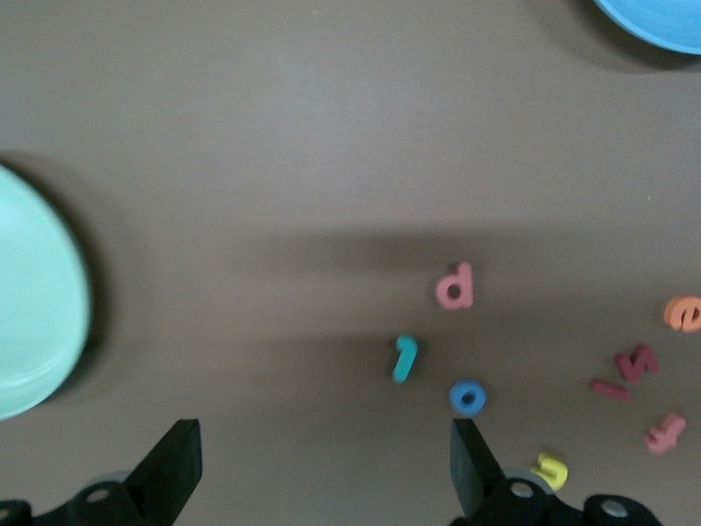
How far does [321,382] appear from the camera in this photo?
12.78 inches

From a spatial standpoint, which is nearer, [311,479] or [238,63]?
[238,63]

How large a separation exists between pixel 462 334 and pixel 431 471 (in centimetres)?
11.8

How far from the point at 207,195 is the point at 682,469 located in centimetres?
42.1

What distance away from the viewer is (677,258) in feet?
0.981

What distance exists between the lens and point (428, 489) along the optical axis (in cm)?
34.2

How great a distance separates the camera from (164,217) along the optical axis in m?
0.301

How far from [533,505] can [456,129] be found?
0.240m

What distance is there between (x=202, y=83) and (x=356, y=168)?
0.117m

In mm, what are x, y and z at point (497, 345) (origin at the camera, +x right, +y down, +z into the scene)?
(107, 58, 316)

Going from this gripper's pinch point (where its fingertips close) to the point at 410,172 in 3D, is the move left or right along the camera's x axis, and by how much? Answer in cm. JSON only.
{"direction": "right", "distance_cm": 4.9}

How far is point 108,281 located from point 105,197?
6.1cm

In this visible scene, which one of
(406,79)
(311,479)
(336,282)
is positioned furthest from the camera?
(311,479)

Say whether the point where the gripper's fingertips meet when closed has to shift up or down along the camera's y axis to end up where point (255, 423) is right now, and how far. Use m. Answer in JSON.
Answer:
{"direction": "down", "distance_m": 0.060}

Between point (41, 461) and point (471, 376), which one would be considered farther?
point (41, 461)

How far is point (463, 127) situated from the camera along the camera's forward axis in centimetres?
28.4

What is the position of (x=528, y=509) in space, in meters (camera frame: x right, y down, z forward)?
(0.040, 0.055, 0.097)

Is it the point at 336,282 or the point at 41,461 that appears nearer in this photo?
the point at 336,282

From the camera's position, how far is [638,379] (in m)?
0.318

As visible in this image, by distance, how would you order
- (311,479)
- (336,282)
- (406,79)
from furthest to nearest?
1. (311,479)
2. (336,282)
3. (406,79)

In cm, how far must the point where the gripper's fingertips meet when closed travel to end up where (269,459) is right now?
20.6

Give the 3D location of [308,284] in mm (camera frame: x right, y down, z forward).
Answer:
(-33, 12, 309)

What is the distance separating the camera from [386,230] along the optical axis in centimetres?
30.0

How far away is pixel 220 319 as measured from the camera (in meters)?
0.316

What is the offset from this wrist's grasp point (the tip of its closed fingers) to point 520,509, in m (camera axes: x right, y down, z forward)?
(0.049, -0.007, -0.067)

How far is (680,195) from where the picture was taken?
290 millimetres

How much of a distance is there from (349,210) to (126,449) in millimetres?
263
